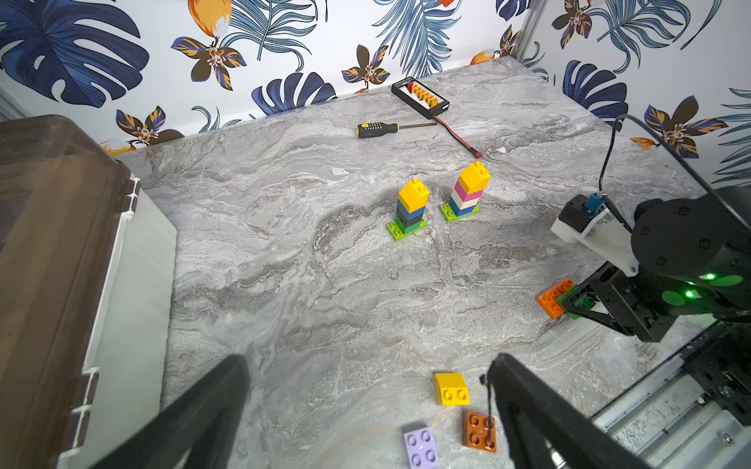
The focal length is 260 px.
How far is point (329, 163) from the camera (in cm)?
54.6
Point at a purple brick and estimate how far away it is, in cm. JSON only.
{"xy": [418, 440], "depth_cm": 28.9}
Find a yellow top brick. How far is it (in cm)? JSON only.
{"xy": [413, 196], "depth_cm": 38.6}
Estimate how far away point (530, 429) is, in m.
0.081
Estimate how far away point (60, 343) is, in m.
0.208
